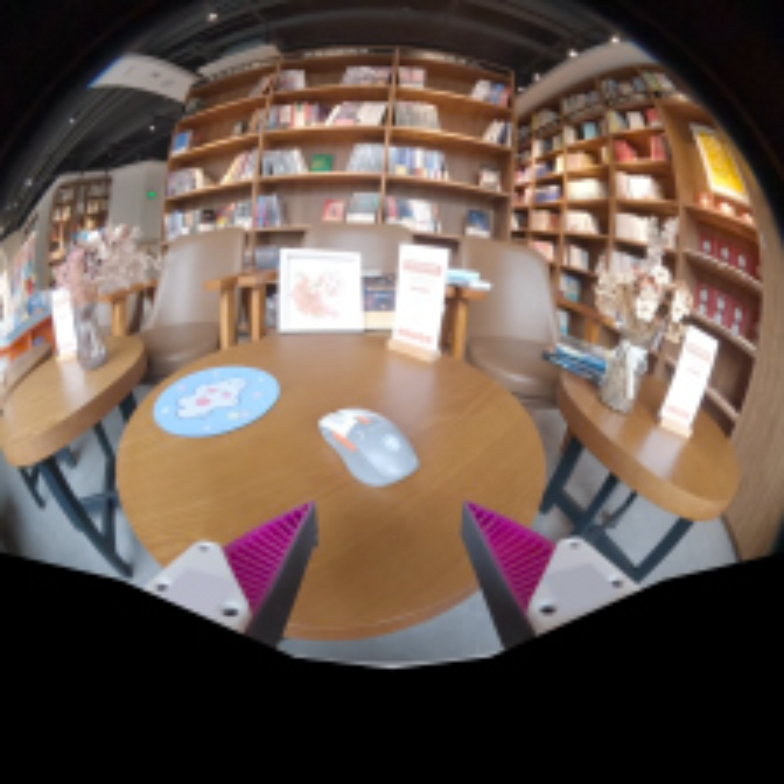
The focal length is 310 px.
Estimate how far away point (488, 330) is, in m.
1.170
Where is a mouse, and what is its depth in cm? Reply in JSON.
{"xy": [372, 446], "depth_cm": 29.5}
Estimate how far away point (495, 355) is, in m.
0.950
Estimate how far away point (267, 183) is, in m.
1.655
